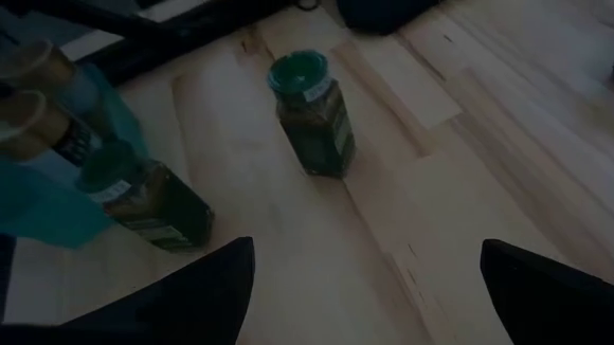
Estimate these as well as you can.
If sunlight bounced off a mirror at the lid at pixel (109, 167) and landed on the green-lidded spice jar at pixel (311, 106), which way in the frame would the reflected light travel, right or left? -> Right
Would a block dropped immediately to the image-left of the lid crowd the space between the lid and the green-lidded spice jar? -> No
